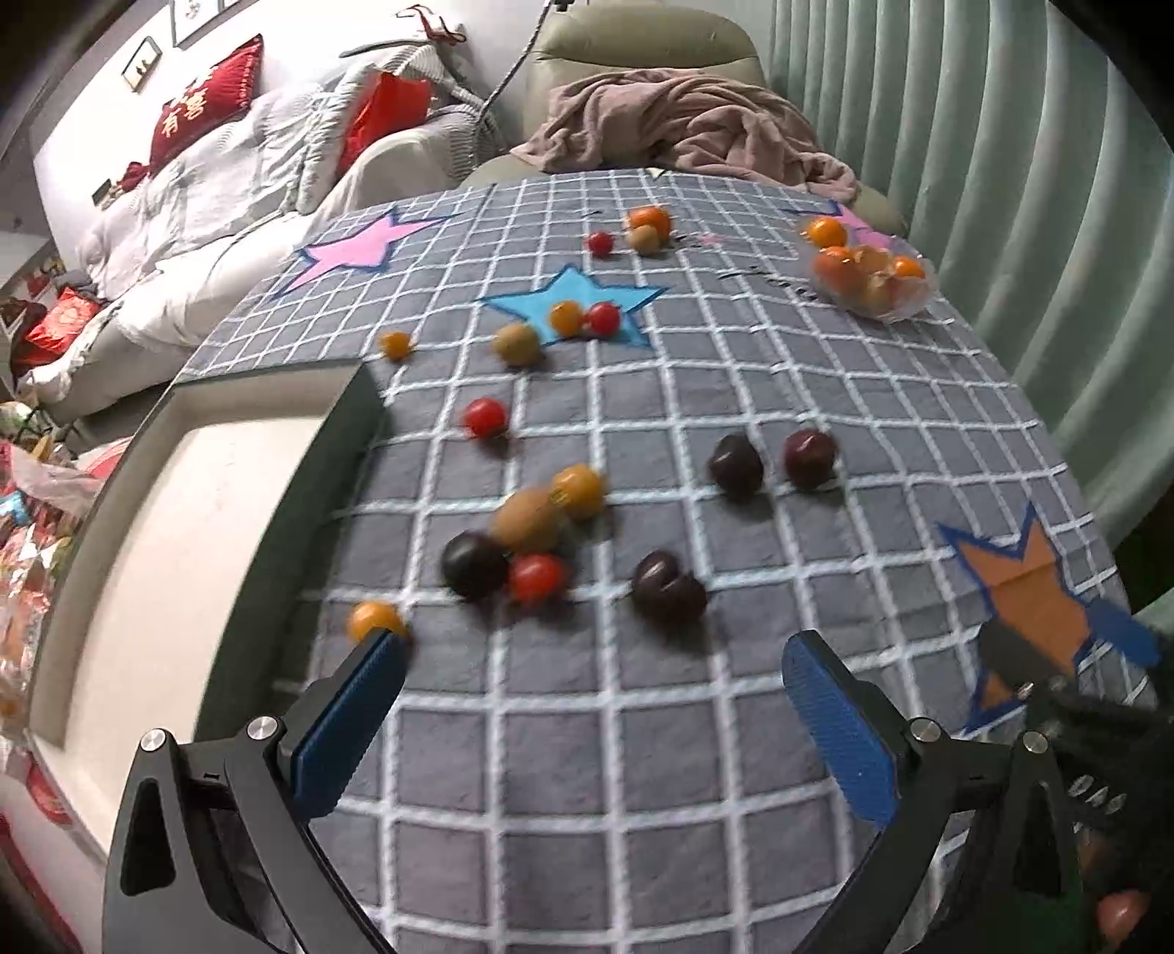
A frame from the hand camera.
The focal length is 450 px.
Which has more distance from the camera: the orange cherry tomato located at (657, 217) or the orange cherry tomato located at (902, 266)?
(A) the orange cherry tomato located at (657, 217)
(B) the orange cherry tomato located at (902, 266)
(A) the orange cherry tomato located at (657, 217)
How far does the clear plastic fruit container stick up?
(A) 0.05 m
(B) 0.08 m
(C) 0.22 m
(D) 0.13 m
(A) 0.05 m
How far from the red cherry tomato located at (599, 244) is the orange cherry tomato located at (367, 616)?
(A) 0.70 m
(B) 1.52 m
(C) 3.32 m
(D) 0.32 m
(D) 0.32 m
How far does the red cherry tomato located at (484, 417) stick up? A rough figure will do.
0.02 m
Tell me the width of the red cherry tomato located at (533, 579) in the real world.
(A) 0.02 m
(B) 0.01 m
(A) 0.02 m
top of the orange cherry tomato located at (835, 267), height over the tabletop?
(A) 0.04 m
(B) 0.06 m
(A) 0.04 m
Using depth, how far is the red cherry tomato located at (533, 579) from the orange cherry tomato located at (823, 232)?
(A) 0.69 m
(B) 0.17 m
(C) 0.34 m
(C) 0.34 m
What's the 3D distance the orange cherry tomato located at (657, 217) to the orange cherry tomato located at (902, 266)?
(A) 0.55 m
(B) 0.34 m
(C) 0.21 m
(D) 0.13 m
(C) 0.21 m
